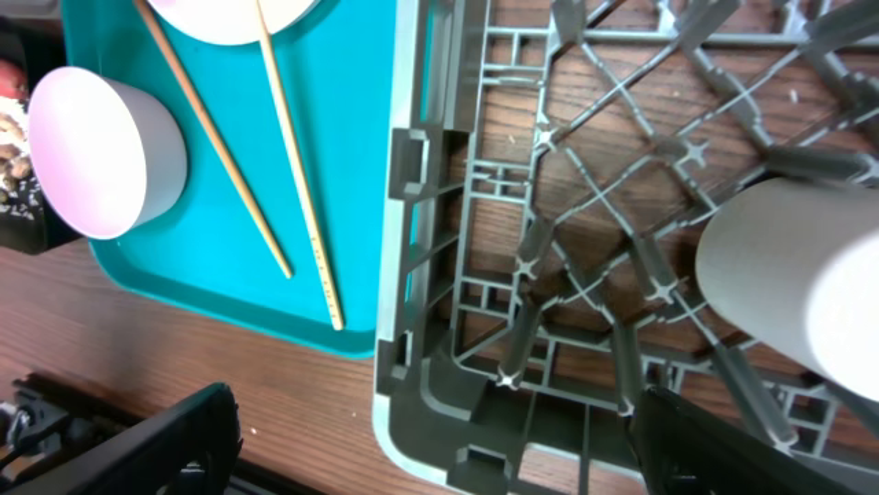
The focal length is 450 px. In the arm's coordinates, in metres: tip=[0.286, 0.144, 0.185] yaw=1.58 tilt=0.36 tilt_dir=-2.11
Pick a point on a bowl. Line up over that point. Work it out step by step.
Bowl: pixel (107, 150)
Spot straight below the gripper: (529, 236)
Gap right in the picture ≈ -0.291 m
Gap up in the picture ≈ 0.046 m
Picture right, in the arm's axes = (cos(yaw), sin(yaw)) = (cos(1.58), sin(1.58)) = (-0.009, 1.000)
Picture up, in the arm's axes = (-sin(yaw), cos(yaw)) = (-1.000, -0.009)
Move = gap right × picture right + gap up × picture up = -0.291 × (-0.009, 1.000) + 0.046 × (-1.000, -0.009) = (-0.043, -0.291) m
New position = tip + move = (0.286, 0.144) + (-0.043, -0.291) = (0.243, -0.147) m
Distance to move = √((-0.043)² + (-0.291)²) = 0.294 m
Already lined up (within 0.02 m)? 0.294 ≥ 0.02, so no
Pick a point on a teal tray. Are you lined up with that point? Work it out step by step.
Teal tray: pixel (194, 260)
Spot straight below the gripper: (529, 236)
Gap right in the picture ≈ -0.270 m
Gap up in the picture ≈ -0.045 m
Picture right, in the arm's axes = (cos(yaw), sin(yaw)) = (cos(1.58), sin(1.58)) = (-0.009, 1.000)
Picture up, in the arm's axes = (-sin(yaw), cos(yaw)) = (-1.000, -0.009)
Move = gap right × picture right + gap up × picture up = -0.270 × (-0.009, 1.000) + (-0.045) × (-1.000, -0.009) = (0.047, -0.270) m
New position = tip + move = (0.286, 0.144) + (0.047, -0.270) = (0.333, -0.126) m
Distance to move = √(0.047² + (-0.270)²) = 0.274 m
Lined up (within 0.02 m)? 0.274 ≥ 0.02, so no
